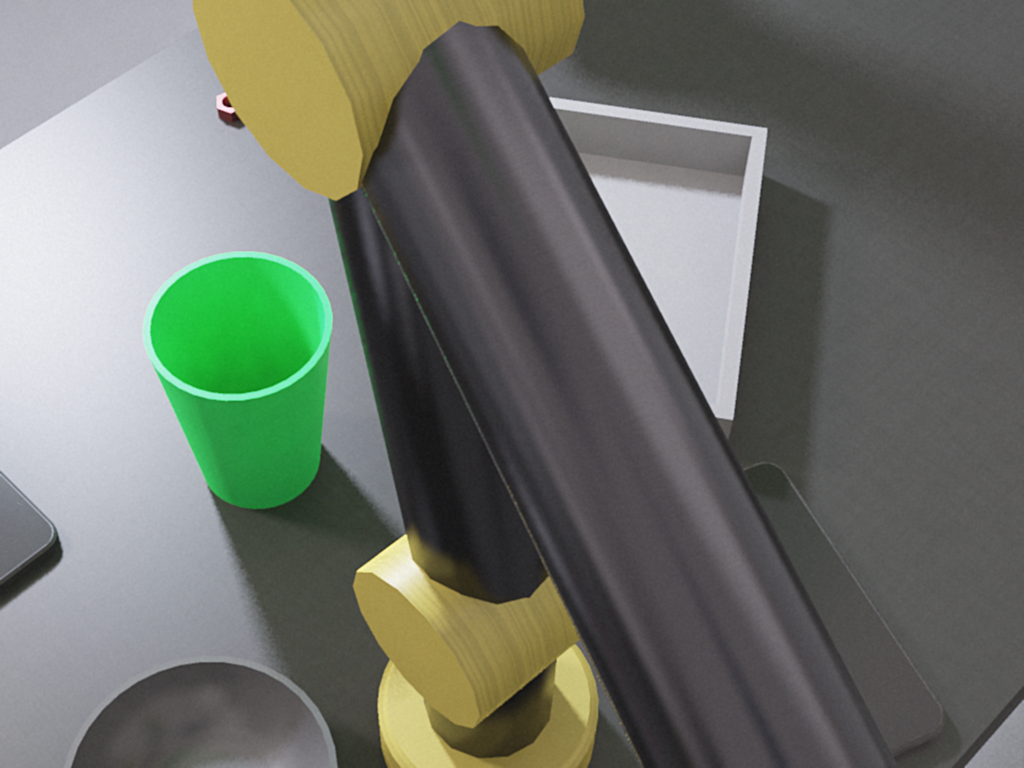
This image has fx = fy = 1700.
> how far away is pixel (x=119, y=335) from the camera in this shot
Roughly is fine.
35 inches.
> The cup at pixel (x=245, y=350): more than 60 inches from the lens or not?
No.
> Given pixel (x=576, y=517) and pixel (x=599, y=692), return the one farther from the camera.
Pixel (x=599, y=692).
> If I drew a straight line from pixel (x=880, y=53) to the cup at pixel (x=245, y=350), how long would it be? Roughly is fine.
18 inches.
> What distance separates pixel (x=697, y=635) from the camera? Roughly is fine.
16 inches.
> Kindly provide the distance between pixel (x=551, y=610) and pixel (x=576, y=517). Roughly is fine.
9 inches.
